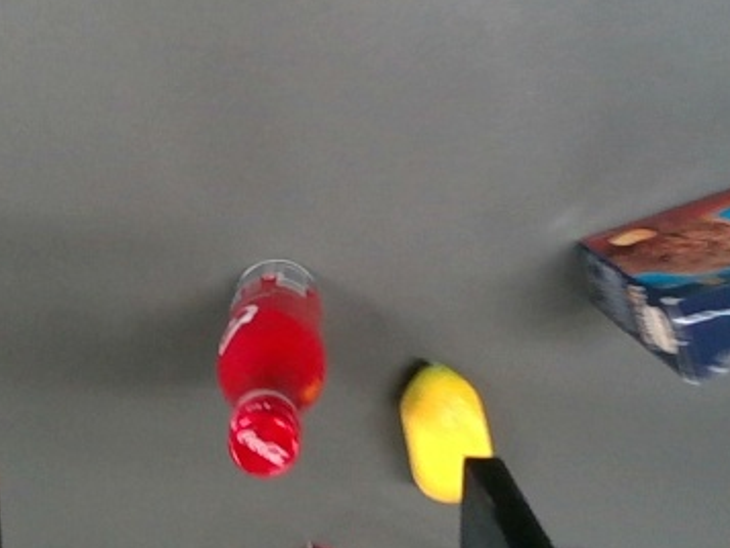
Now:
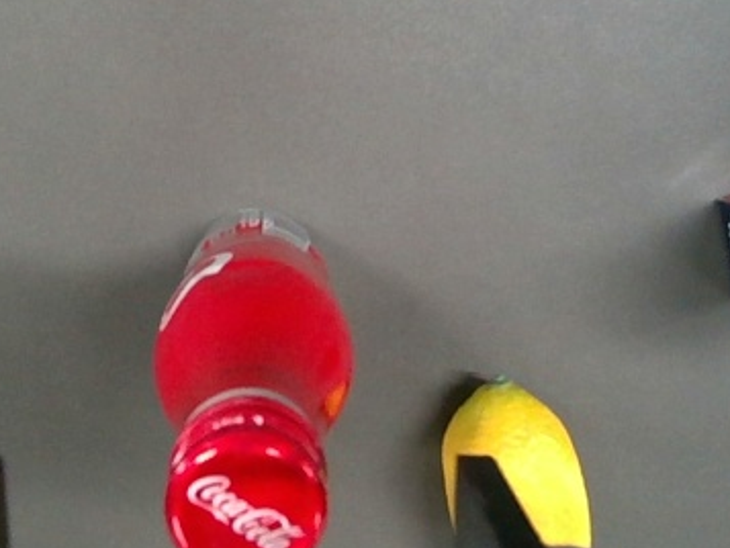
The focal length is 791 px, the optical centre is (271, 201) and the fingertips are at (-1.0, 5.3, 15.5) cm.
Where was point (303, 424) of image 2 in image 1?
[291, 408]
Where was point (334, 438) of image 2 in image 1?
[315, 411]
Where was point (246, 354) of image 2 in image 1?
[264, 370]
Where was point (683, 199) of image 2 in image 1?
[557, 239]
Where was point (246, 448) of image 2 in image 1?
[263, 421]
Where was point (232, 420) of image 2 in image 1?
[256, 406]
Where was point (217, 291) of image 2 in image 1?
[249, 333]
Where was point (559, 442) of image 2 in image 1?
[470, 403]
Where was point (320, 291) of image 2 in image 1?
[307, 329]
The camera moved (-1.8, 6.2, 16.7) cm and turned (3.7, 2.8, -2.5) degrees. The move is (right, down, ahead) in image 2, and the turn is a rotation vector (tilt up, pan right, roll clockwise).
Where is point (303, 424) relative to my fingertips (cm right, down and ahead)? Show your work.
Match in image 1: (291, 408)
Lens distortion: small
Corrected for the turn = (291, 408) rotated by (-3.7, -2.8, 2.5) degrees = (242, 463)
Disparity in x = 242 - 303 = -61 px
Pixels from centre = 242 - 271 = -29 px
Depth = (focal length × move right - pixels from centre × move ahead) / disparity = (791 × (-1.8) - (-29) × 16.7) / (-61) = (-1423.8 - (-484.3)) / (-61) = -939.5 / (-61) = 15.4 cm
Right of the camera = (x - centre x) × depth / focal length = (303 - 271) × 15.4 / 791 = 0.6 cm
Down from the camera = (y - centre y) × depth / focal length = (424 - 201) × 15.4 / 791 = 4.3 cm
From the fingertips = (right, down, depth) - fingertips = (0.6, 4.3, 15.4) - (-1.0, 5.3, 15.5) = (1.6, -1.0, -0.1) cm
Between the fingers? yes
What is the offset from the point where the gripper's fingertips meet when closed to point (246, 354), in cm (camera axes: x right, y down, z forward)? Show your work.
Match in image 1: (264, 370)
Lens distortion: small
Corrected for the turn = (264, 370) rotated by (-3.7, -2.8, 2.5) degrees = (216, 423)
Disparity in y = 423 - 354 = 69 px
Pixels from centre = 423 - 201 = 222 px
Depth = (focal length × move down - pixels from centre × move ahead) / disparity = (791 × 6.2 - 222 × 16.7) / 69 = (4904.2 - 3707.4) / 69 = 1196.8 / 69 = 17.3 cm
Right of the camera = (x - centre x) × depth / focal length = (246 - 271) × 17.3 / 791 = -0.5 cm
Down from the camera = (y - centre y) × depth / focal length = (354 - 201) × 17.3 / 791 = 3.3 cm
From the fingertips = (right, down, depth) - fingertips = (-0.5, 3.3, 17.3) - (-1.0, 5.3, 15.5) = (0.5, -2.0, 1.8) cm
Between the fingers? no
